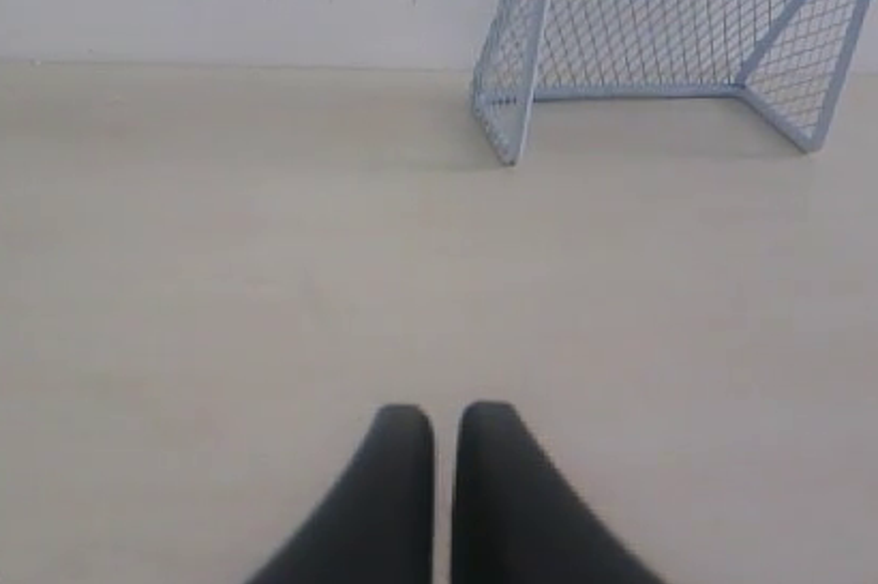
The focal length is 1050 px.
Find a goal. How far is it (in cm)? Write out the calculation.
Pixel: (677, 39)
Edges: (483, 49), (853, 55)
Size in pixels = √((853 - 483)² + (55 - 49)²) = 370 px
True size ≈ 22.1 cm
Distance from the camera = focal length × true size / size in pixels = 1050 × 22.1 / 370 = 62.7 cm
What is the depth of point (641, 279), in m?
0.504
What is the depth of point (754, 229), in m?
0.554
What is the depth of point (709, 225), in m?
0.554
